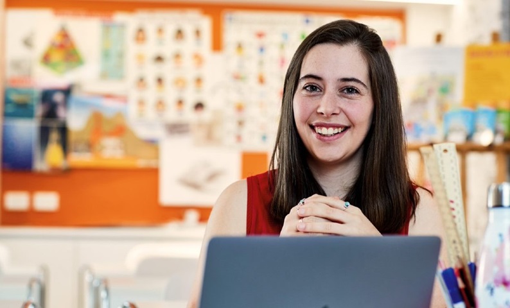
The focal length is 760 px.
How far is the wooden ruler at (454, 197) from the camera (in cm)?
116.0
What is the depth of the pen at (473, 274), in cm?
114.1
